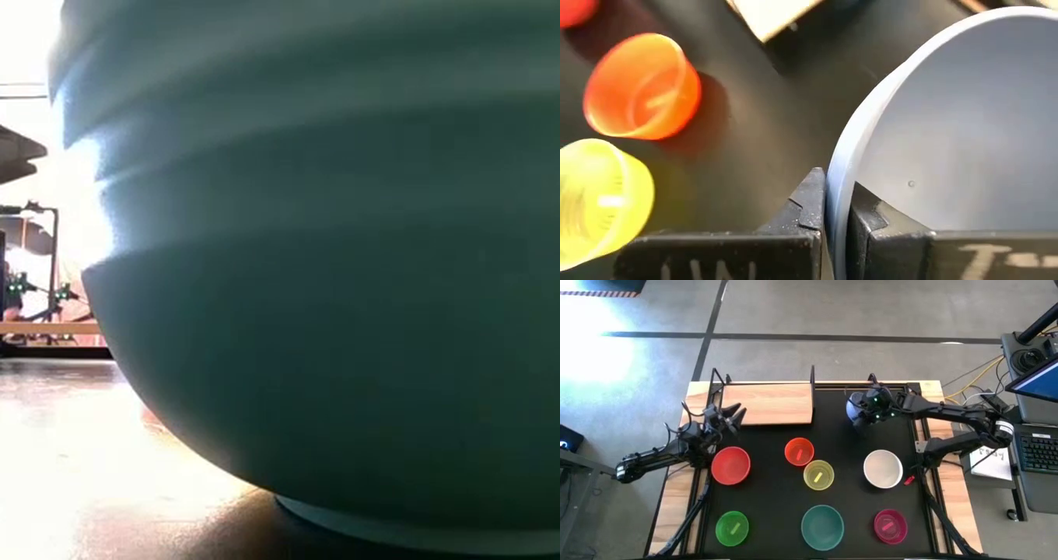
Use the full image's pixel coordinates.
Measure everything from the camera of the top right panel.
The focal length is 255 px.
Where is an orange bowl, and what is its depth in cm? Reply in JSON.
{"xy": [641, 86], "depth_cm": 30.9}
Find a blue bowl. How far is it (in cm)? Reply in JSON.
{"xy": [949, 140], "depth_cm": 12.9}
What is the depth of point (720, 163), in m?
0.26
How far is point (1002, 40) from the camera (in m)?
0.10
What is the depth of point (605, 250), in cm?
22.0
